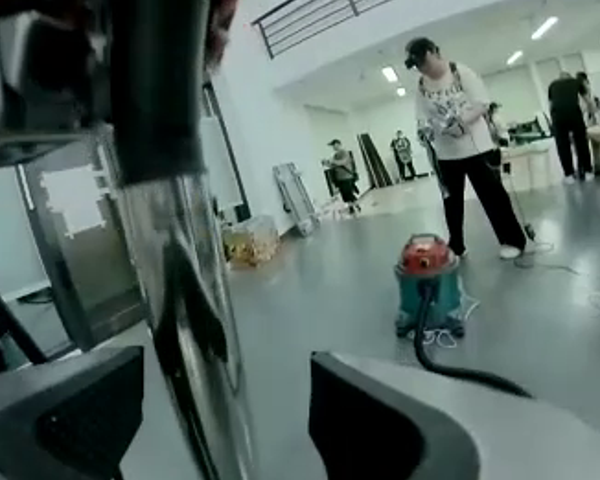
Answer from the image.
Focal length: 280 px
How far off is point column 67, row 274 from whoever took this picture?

169.7cm

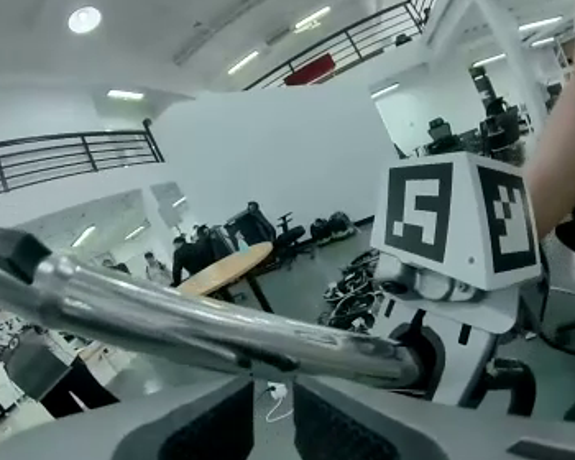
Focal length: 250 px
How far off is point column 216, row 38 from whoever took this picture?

585.4cm

